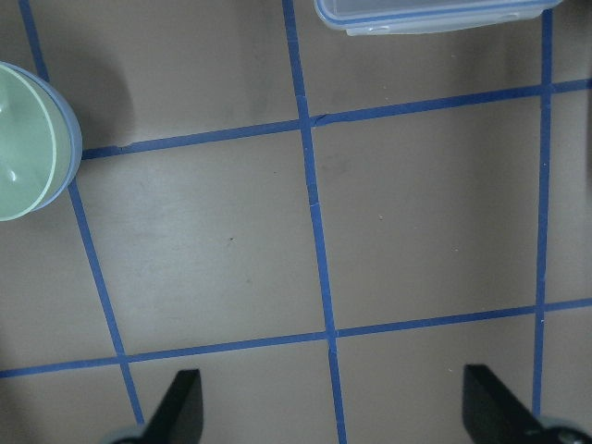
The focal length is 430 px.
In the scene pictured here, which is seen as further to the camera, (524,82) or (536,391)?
(536,391)

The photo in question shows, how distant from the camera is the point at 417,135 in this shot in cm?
43.0

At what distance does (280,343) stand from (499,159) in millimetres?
309

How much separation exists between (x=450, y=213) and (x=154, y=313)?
34.4 cm

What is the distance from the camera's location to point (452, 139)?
43.1 cm

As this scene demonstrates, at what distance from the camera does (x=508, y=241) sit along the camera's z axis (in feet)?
1.514

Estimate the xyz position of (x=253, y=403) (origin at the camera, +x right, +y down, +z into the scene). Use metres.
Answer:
(-0.053, 0.220, 0.520)

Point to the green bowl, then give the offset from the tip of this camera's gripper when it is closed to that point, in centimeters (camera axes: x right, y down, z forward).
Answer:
(23, 138), offset (-28.1, -14.0, 26.0)

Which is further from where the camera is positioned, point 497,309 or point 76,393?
point 76,393

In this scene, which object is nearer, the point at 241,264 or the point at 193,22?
the point at 193,22

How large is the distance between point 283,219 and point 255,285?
82 millimetres

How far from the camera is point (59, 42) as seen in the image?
0.409m

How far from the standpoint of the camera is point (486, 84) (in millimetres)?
418

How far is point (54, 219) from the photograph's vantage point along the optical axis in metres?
0.457

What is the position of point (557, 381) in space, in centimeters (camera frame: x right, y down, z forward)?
(31.0, 19.1, 51.2)

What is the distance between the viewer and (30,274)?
0.473 metres

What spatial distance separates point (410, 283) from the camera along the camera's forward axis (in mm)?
475

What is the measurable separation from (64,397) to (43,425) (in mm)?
54
